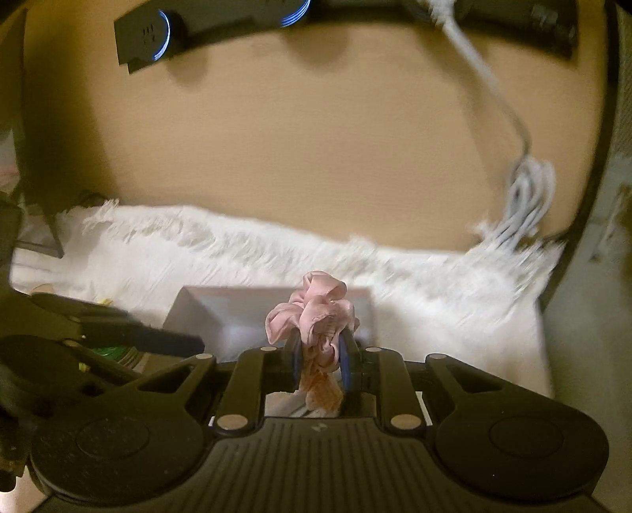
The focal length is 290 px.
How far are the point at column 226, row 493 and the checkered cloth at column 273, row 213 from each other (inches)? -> Not in frame
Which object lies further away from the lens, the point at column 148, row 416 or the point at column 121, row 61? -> The point at column 121, row 61
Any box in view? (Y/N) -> Y
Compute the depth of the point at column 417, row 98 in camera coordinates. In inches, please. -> 8 inches
